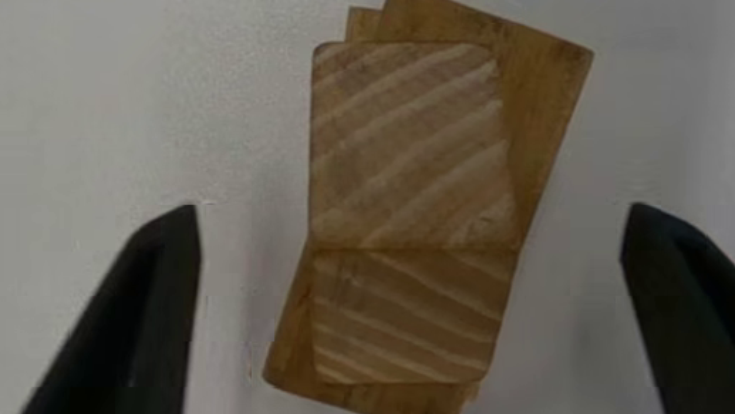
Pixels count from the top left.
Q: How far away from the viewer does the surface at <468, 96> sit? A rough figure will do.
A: 5 in
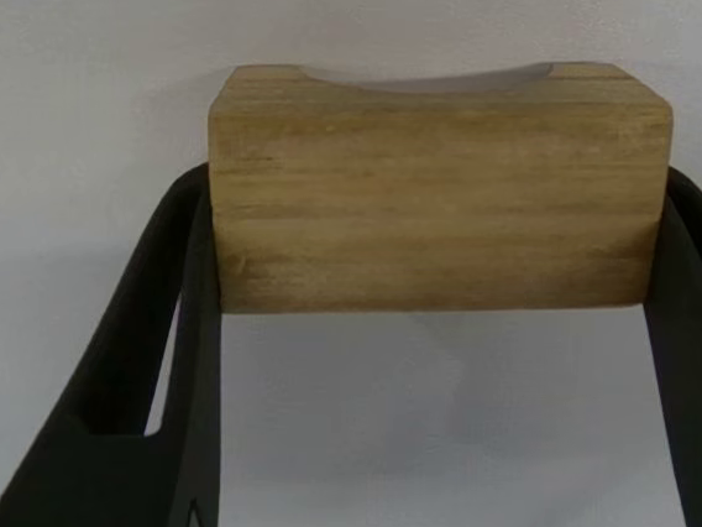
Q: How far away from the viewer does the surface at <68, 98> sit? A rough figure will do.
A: 5 in
